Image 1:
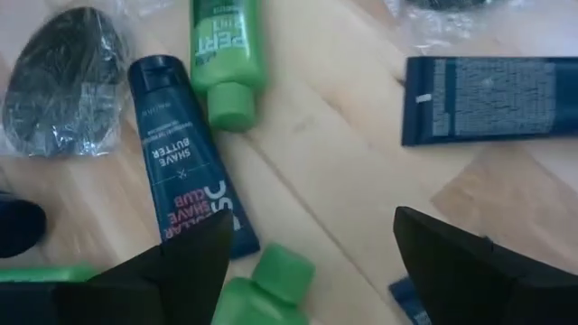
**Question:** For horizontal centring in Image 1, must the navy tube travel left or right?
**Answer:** right

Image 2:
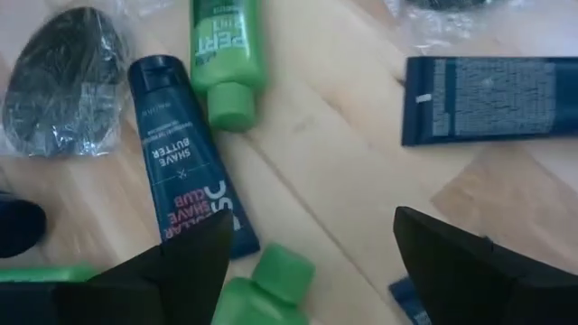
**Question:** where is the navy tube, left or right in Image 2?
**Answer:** left

